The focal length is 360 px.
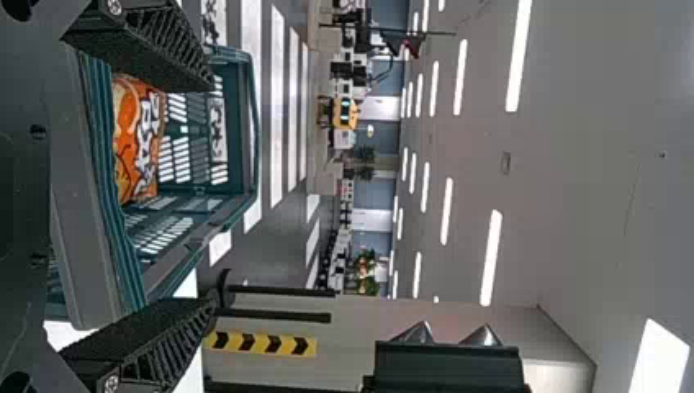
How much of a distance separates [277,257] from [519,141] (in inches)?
125.65

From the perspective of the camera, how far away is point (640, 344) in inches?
79.23

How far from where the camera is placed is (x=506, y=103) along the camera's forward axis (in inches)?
161.24

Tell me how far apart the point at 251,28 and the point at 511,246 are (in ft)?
10.964

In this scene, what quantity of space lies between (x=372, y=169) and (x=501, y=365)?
9302 millimetres

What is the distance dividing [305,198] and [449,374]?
5.063 meters

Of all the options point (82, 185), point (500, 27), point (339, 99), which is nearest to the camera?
point (82, 185)

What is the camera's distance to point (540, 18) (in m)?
3.399

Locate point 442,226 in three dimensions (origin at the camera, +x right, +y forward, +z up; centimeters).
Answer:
(184.4, 684.6, -61.6)

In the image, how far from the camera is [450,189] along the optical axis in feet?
21.026

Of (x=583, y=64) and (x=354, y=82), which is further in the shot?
(x=354, y=82)

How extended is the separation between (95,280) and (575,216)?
3110 mm

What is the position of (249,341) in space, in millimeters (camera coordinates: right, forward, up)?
(-683, 2480, -1029)

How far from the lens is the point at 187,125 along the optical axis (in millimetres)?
492

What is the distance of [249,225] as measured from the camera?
11.087 feet

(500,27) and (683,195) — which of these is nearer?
(683,195)

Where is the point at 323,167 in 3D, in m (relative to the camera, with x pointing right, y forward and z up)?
(-0.516, 7.728, 0.587)

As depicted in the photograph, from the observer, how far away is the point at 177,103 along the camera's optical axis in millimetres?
488

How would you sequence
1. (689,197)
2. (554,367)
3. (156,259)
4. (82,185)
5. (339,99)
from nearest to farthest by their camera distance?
(82,185) → (156,259) → (689,197) → (554,367) → (339,99)

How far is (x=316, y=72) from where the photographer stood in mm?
6840

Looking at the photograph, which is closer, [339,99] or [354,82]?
[339,99]

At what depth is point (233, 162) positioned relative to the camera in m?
0.498

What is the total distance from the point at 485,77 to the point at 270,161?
317.9 cm
